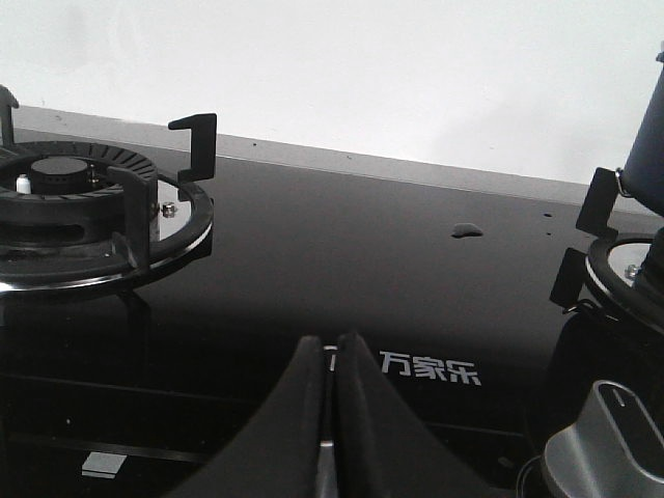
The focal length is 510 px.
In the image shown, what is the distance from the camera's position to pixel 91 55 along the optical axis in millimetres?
527

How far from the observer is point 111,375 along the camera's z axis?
0.727 ft

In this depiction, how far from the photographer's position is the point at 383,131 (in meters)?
0.558

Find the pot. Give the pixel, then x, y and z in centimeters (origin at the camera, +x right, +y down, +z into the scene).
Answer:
[645, 146], at (18.8, -4.9, 30.9)

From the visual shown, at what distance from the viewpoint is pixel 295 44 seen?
51.9 cm

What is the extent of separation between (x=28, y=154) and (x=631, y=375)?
389mm

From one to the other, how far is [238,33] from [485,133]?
27.9 centimetres

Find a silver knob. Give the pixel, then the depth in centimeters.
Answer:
(603,445), 18.8 centimeters

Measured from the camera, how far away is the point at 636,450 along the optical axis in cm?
17.6

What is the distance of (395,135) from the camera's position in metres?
0.560

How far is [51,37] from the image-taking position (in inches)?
20.45

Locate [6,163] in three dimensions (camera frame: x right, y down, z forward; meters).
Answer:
(-0.208, -0.041, 0.329)

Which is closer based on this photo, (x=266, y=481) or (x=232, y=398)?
(x=266, y=481)

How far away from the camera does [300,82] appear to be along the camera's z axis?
1.759ft

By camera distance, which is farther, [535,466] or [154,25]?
[154,25]

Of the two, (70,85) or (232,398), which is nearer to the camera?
(232,398)

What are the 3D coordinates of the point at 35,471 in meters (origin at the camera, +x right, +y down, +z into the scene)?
(-0.102, 0.083, 0.176)

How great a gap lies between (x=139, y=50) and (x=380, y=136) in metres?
0.263

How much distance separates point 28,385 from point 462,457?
0.177 metres
